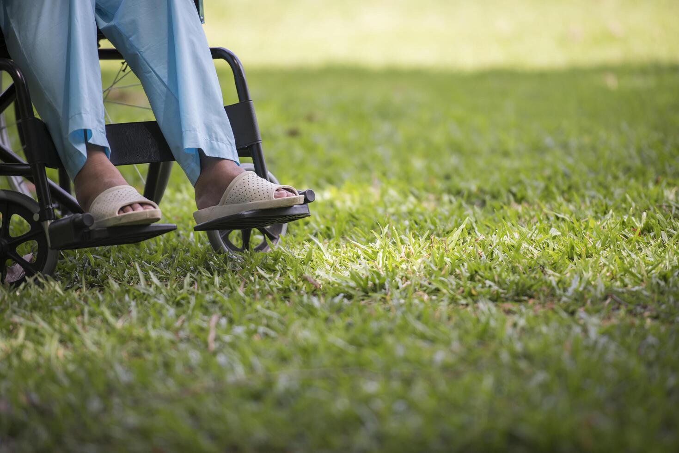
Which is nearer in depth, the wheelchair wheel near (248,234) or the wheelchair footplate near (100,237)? The nearer one is the wheelchair footplate.
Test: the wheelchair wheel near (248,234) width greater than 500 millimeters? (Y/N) N
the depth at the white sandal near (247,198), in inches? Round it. That's 56 inches.
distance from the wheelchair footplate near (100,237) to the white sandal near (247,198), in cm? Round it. It's about 26 centimeters.
